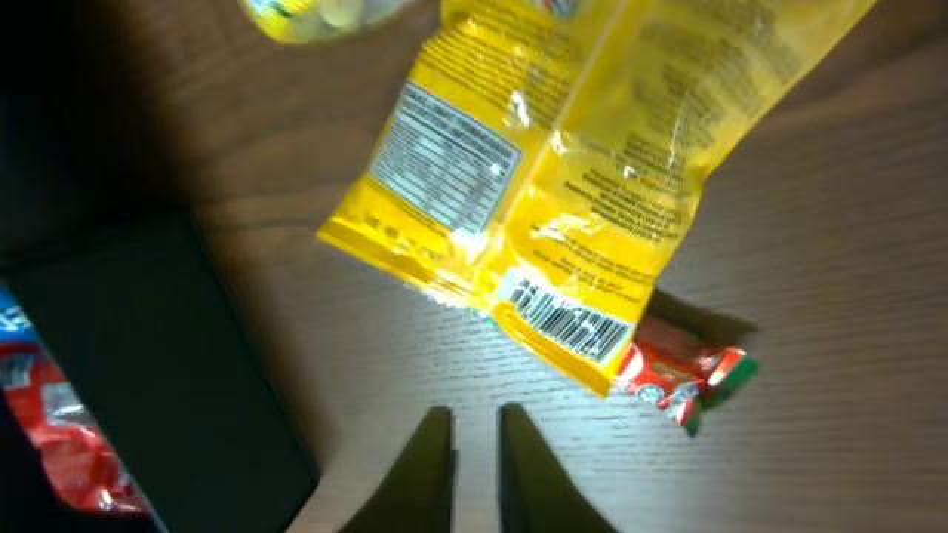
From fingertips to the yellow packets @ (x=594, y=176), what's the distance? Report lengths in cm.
Roughly 7 cm.
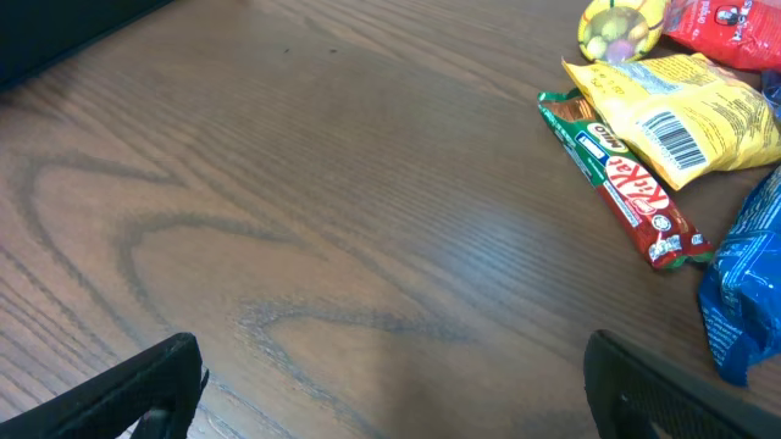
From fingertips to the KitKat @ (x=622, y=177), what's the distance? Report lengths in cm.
Roughly 20 cm.
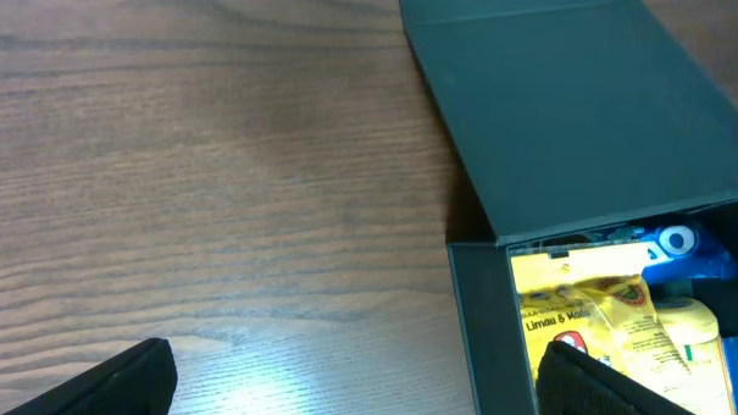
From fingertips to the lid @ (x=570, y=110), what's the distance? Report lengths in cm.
Roughly 24 cm.
